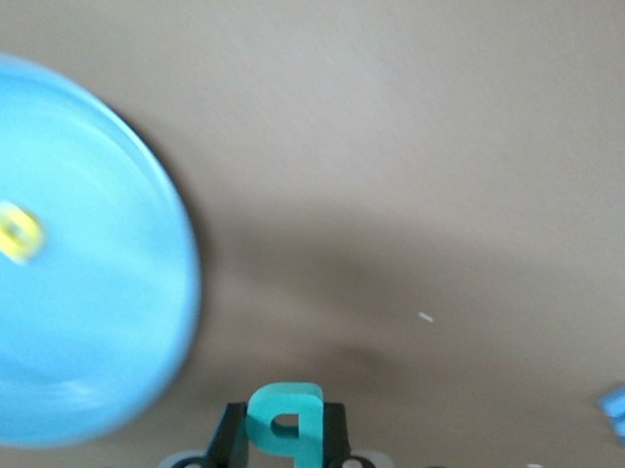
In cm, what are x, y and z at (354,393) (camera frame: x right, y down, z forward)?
(2.4, 9.0, 26.1)

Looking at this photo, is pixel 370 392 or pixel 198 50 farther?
pixel 370 392

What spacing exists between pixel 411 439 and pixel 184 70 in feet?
0.773

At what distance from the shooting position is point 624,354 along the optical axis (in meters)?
0.252

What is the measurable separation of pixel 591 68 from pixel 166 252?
229mm

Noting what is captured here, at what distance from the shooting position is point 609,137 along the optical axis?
23.5cm

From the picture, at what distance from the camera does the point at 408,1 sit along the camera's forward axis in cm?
22.9

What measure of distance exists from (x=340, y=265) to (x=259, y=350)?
0.066 meters

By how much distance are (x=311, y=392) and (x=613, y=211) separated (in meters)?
0.190

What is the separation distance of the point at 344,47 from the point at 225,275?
0.131 meters

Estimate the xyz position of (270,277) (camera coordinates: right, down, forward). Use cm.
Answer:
(-2.3, 2.4, 25.3)

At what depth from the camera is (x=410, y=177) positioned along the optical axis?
0.242m

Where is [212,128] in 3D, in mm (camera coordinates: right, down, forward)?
(-51, -54, 242)

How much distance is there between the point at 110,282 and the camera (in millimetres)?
249

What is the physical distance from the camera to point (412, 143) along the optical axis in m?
0.240

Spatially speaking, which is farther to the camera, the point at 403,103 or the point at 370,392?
the point at 370,392

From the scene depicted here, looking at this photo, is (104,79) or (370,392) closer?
(104,79)

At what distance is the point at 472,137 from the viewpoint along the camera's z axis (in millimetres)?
238

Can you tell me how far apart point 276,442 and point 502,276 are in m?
0.157

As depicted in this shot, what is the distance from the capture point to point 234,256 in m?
0.252

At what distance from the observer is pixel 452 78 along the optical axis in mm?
234
